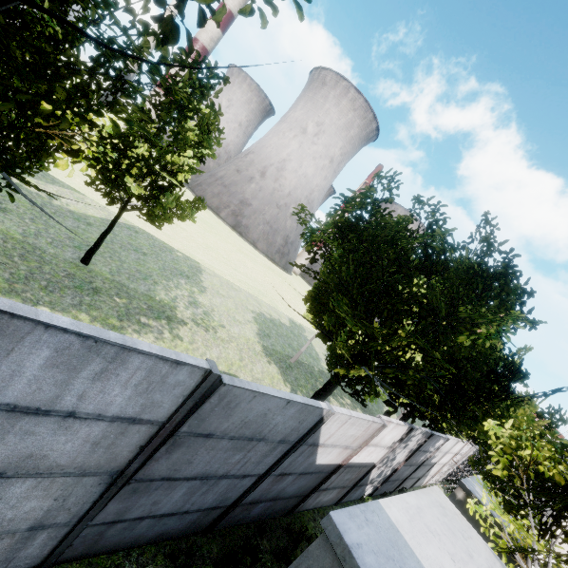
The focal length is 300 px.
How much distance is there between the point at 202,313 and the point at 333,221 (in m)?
8.91

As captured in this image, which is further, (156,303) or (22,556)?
(156,303)

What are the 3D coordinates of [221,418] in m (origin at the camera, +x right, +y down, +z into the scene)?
(-0.84, 1.81, 4.08)

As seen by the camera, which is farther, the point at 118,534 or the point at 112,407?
the point at 118,534

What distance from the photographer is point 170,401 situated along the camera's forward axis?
361 cm

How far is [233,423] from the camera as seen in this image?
169 inches

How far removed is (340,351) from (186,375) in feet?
27.6

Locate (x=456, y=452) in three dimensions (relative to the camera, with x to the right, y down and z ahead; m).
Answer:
(10.16, 9.94, 18.05)

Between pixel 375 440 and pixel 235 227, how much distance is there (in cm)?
6468

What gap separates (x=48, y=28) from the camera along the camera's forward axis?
13.4ft

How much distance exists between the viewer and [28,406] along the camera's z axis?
2721 mm

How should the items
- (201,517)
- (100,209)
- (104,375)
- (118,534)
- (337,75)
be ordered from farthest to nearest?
(337,75), (100,209), (201,517), (118,534), (104,375)

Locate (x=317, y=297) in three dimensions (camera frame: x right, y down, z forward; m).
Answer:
(1.27, 0.52, 11.53)

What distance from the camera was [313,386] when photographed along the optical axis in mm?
19118

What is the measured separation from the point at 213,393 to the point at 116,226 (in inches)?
650

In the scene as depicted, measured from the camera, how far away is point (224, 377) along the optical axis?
376 cm

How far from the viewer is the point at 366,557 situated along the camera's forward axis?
333 centimetres

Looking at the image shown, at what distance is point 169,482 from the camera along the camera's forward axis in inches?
173

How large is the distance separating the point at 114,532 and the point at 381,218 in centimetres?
883

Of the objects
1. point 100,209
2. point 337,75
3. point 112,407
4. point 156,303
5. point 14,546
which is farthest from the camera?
point 337,75

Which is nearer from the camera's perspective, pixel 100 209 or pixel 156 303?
pixel 156 303

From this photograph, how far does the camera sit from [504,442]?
670 centimetres

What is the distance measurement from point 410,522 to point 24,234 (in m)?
13.1
